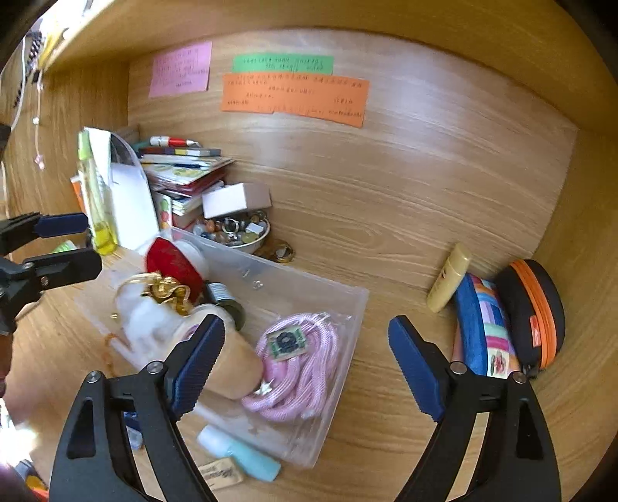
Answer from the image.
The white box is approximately 3.6 centimeters in width.
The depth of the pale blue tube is 13.7 centimeters.
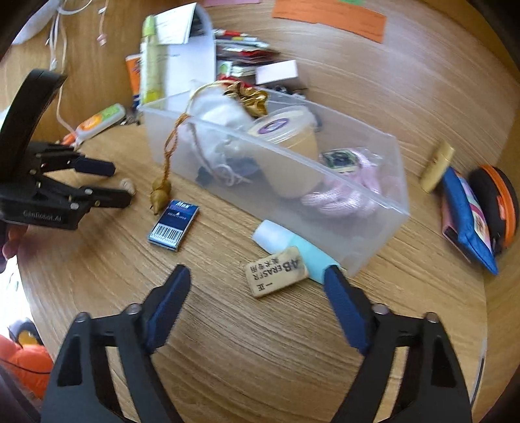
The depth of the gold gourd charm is 16.6 centimeters.
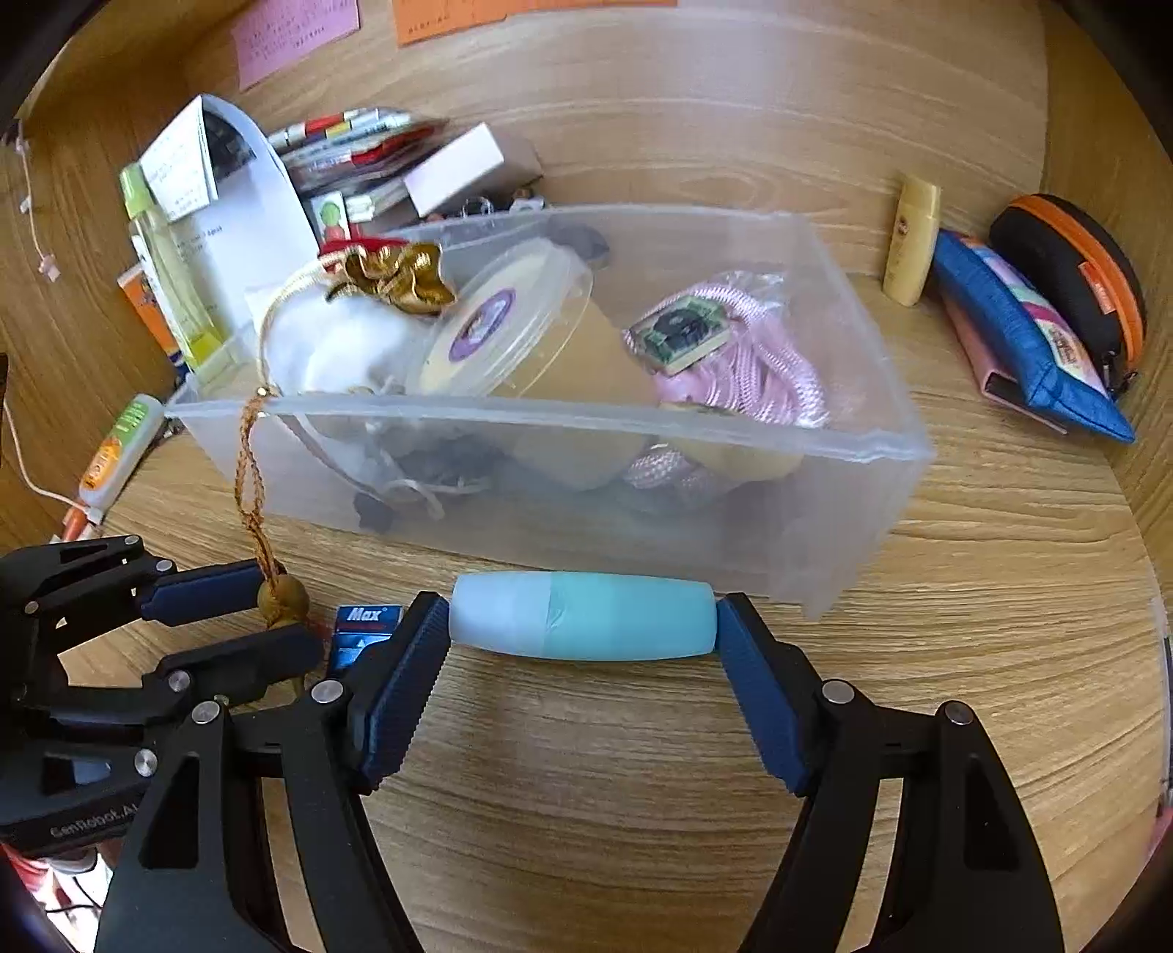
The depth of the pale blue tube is 11.1 centimeters.
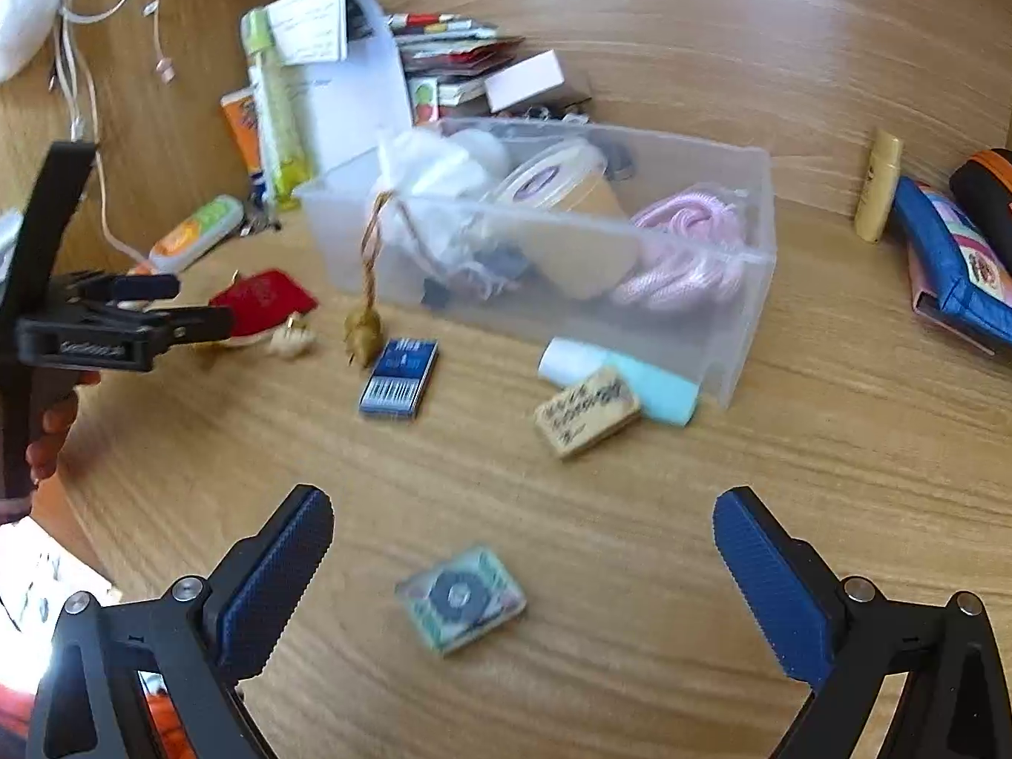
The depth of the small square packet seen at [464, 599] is 12.9 centimeters.
